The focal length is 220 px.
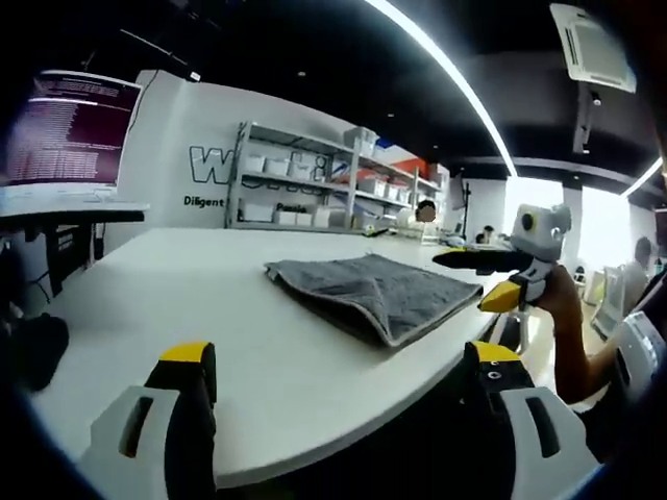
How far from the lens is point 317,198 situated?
3.37 metres

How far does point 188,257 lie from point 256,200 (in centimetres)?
256.2

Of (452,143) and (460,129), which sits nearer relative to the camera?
(460,129)

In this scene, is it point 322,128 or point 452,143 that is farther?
point 452,143

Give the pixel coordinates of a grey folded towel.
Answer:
(377, 293)

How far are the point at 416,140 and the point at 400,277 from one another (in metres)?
4.52

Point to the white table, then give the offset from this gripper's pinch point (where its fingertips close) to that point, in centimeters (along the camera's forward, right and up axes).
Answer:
(198,292), offset (14.4, -19.9, -1.1)

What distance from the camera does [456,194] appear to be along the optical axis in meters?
2.21

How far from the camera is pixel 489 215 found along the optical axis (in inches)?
201.37

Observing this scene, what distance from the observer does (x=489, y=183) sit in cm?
510.4

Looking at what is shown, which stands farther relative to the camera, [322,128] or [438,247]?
[322,128]

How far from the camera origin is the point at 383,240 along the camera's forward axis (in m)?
1.49

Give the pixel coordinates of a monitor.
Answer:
(68, 135)

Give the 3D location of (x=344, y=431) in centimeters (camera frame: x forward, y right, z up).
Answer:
(10.1, 0.4, -11.1)

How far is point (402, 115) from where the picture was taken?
3.12 m

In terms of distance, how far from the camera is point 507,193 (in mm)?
4669

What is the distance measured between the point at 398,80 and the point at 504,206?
183.82 inches

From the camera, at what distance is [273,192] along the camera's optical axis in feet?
9.55

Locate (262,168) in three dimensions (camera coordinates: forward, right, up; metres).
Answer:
(2.343, -0.887, 0.944)

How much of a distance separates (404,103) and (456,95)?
2.780ft
